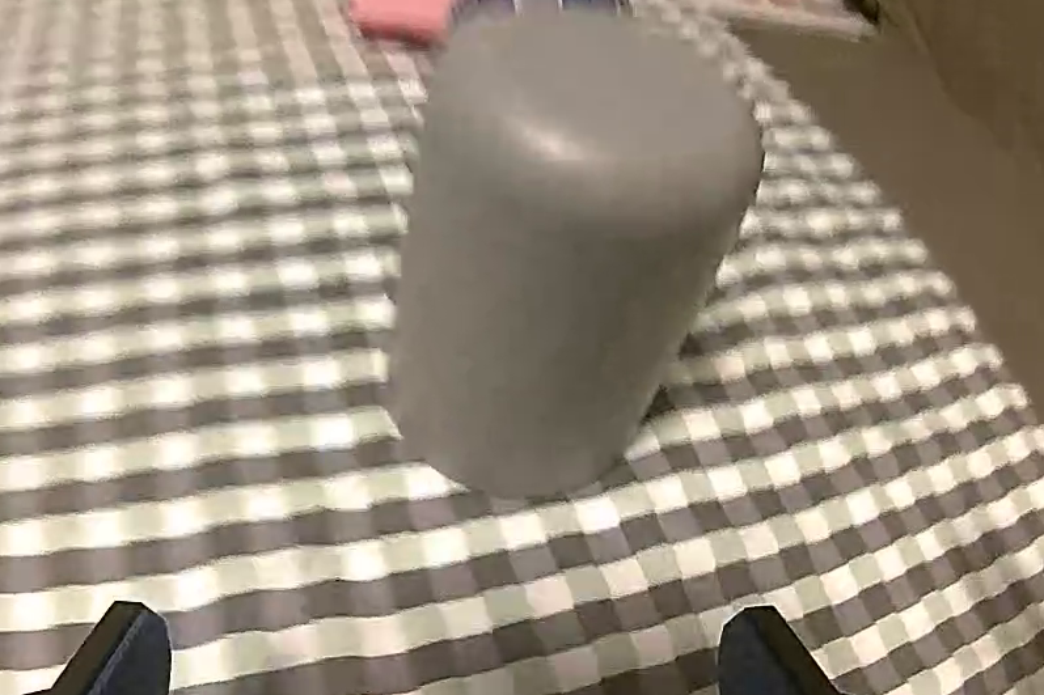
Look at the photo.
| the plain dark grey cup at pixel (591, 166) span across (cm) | 6.2 |
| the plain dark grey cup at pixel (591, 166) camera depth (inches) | 5.1 |
